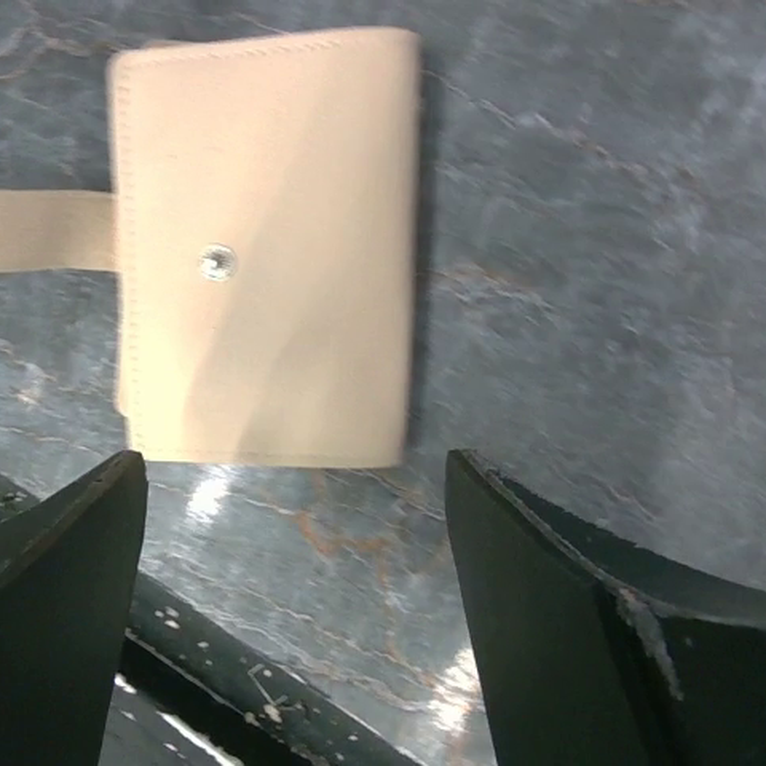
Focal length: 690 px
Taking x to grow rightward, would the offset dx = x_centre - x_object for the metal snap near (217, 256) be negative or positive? Positive.
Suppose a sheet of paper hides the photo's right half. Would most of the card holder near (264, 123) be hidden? No.
